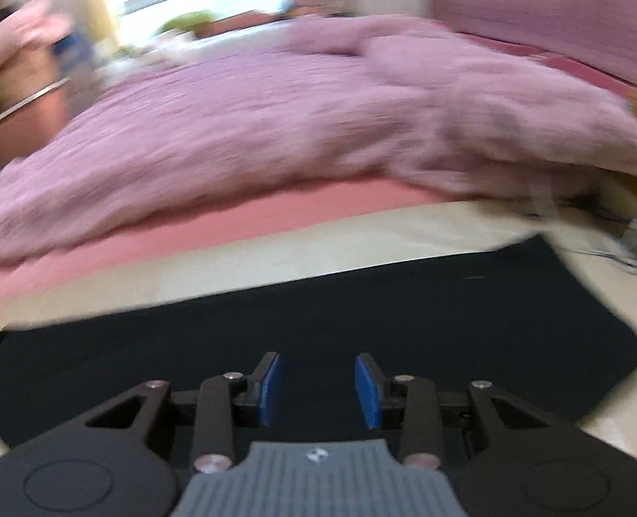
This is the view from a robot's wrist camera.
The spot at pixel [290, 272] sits 38.1 cm from the camera.
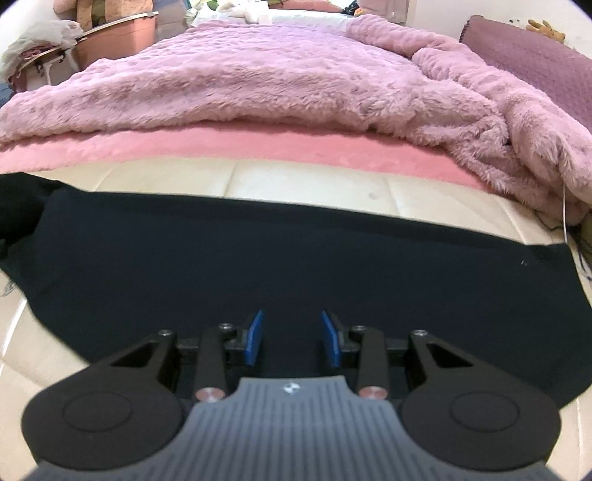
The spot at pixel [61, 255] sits 21.9 cm from the camera.
